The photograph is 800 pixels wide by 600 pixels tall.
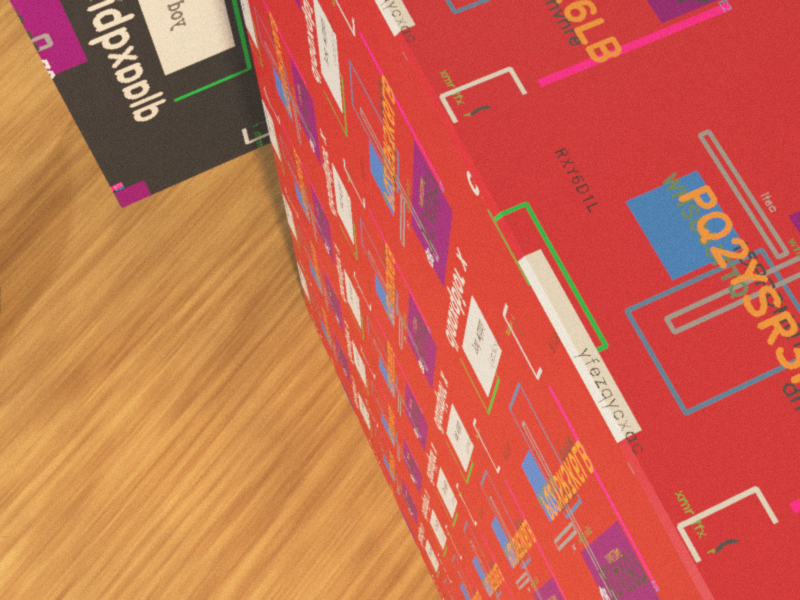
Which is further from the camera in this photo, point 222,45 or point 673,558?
point 222,45

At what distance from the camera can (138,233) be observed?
0.461 meters

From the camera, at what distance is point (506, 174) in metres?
0.126

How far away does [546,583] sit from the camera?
0.189m

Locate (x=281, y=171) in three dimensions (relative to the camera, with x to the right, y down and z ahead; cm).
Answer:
(-3.5, -3.8, 32.2)

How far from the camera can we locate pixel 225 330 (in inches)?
17.56

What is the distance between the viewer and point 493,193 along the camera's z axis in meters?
0.125

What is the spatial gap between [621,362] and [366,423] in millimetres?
289

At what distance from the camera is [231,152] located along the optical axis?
46.8 cm

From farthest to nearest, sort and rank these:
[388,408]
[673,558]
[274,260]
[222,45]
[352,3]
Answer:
1. [274,260]
2. [222,45]
3. [388,408]
4. [352,3]
5. [673,558]

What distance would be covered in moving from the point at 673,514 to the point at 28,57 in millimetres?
449

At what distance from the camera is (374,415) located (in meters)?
0.360

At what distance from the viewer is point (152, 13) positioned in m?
0.366

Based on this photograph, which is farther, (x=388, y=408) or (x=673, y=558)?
(x=388, y=408)

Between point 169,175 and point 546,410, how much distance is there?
1.143 feet

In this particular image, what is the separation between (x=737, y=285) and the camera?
0.398 feet

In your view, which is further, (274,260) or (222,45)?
(274,260)

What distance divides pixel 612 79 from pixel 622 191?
15mm

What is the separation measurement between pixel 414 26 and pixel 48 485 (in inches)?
13.31

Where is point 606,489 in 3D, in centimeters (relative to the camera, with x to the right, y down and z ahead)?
(2.4, 2.2, 12.7)

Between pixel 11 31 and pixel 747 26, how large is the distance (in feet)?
1.429

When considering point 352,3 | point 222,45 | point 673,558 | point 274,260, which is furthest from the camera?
point 274,260

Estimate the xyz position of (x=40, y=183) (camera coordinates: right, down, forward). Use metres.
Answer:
(-0.156, -0.051, 0.470)
